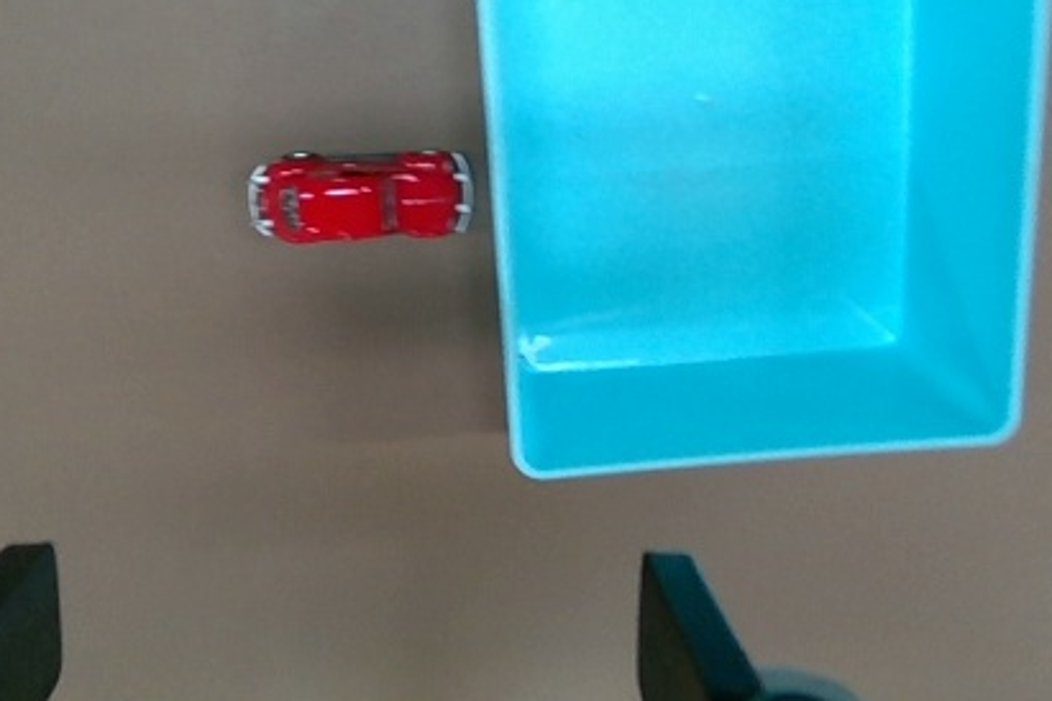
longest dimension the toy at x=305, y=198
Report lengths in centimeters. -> 11.8 centimeters
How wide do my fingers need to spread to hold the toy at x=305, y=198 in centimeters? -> 4.3 centimeters
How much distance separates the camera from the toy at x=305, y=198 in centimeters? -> 50.8 centimeters
